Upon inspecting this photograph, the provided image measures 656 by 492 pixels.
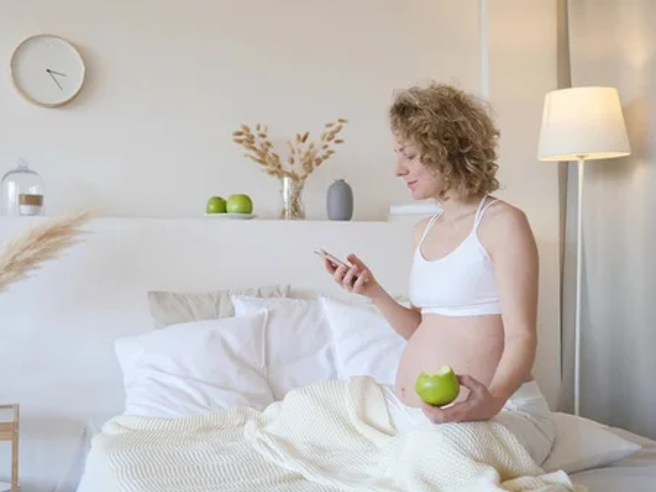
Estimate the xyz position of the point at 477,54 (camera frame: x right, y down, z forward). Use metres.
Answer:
(0.62, -0.79, 3.32)

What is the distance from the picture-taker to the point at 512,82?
10.6ft

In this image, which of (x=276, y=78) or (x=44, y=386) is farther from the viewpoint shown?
(x=276, y=78)

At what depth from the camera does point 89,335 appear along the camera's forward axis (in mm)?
2606

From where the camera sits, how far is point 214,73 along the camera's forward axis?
3008mm

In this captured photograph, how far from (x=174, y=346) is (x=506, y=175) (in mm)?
1531

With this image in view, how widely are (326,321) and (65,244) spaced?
0.86 metres

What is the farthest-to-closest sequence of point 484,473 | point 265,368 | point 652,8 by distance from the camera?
point 652,8, point 265,368, point 484,473

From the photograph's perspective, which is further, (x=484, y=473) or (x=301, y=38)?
(x=301, y=38)

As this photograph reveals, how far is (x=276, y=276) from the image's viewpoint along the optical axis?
2.80 m

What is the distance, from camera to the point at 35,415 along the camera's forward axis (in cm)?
254

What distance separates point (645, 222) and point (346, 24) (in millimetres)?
1366

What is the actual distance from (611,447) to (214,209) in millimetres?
1550

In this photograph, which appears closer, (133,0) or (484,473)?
(484,473)

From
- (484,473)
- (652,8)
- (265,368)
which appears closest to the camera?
(484,473)

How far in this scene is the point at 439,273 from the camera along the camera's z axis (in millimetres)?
1765

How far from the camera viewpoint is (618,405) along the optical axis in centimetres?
298

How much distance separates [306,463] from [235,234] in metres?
1.28

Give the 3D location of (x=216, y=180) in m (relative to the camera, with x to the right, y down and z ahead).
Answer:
(-0.42, -0.25, 3.00)

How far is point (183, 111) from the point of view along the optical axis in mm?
2968

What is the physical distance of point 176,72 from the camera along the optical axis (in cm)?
296

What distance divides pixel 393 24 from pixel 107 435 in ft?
6.68

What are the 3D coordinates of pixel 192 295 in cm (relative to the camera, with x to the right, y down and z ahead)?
(-45, 16, 263)
